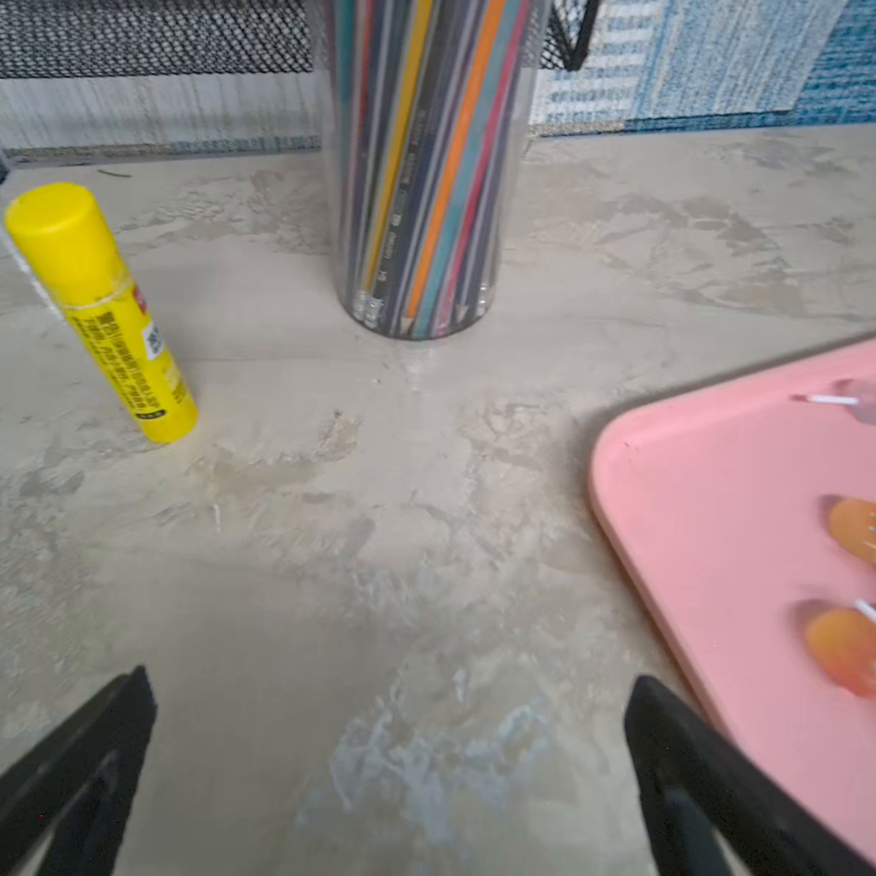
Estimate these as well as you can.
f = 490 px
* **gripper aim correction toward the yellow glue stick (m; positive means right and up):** (-0.090, 0.047)
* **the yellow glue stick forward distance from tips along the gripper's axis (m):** 0.093
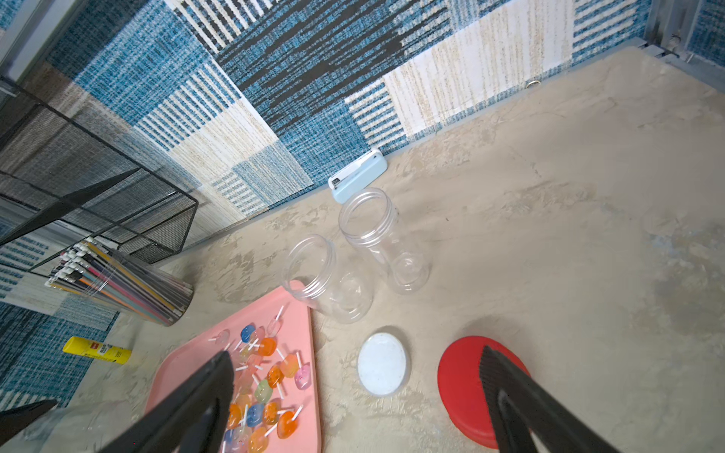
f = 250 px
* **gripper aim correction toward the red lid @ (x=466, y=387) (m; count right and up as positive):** (0.083, -0.106)
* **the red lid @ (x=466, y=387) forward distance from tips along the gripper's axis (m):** 0.062
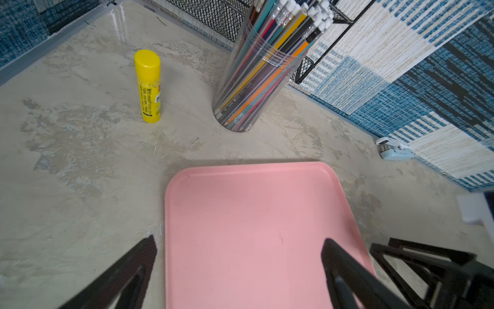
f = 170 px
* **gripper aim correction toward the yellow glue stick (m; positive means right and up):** (-0.101, 0.060)
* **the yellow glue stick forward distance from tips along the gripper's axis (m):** 0.140
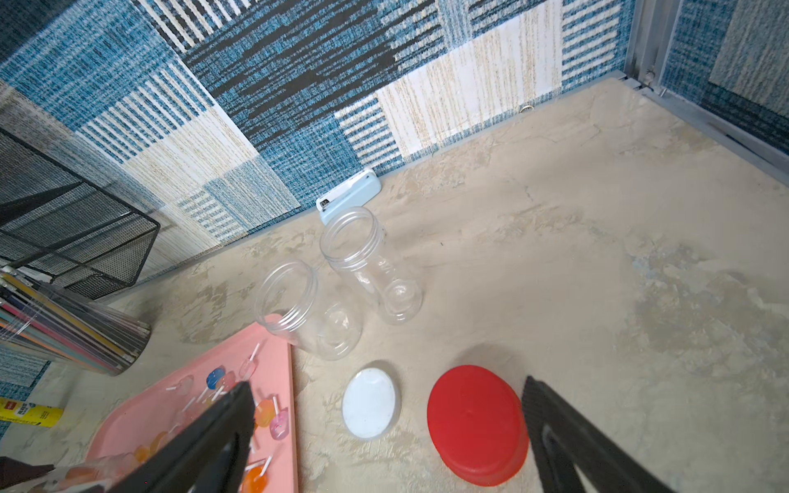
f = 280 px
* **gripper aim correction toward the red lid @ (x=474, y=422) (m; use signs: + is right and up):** (0.059, -0.104)
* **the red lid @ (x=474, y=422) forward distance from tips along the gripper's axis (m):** 0.060
